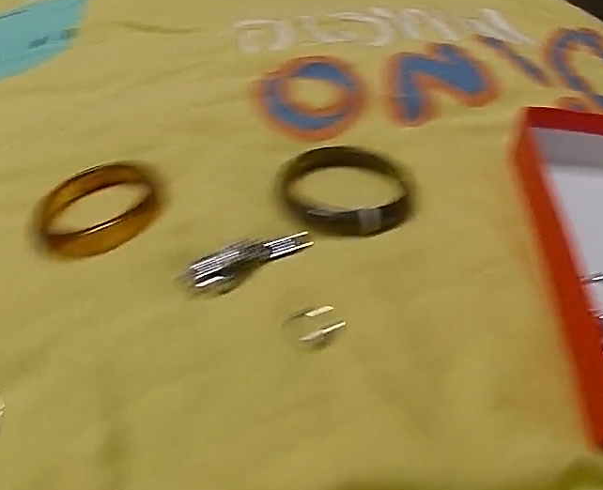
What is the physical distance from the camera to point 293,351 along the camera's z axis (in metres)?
0.239

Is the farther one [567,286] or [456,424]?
[567,286]

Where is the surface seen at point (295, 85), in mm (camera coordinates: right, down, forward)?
(-8, -117, 413)

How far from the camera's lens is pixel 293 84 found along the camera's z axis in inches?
16.34

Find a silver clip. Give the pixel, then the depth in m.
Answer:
(246, 264), 0.279 m

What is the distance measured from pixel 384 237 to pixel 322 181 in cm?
5.6

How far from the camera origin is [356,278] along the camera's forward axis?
270 mm

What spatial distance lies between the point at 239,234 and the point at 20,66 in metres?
0.378

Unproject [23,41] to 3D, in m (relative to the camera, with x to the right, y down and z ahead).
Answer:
(-0.315, -0.243, 0.571)

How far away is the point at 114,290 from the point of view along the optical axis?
0.889 feet

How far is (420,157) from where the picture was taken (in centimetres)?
34.7

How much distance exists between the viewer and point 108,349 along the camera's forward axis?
0.246m

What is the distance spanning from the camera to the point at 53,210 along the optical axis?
0.315 meters

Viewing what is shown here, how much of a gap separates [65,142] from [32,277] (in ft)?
0.419

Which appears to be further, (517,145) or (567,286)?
(517,145)

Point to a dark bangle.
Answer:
(347,203)

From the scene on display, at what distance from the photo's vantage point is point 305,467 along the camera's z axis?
0.646 ft

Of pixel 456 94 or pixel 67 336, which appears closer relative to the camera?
pixel 67 336

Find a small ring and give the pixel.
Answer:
(314, 327)

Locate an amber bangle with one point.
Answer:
(100,217)

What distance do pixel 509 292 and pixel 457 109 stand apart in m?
0.173
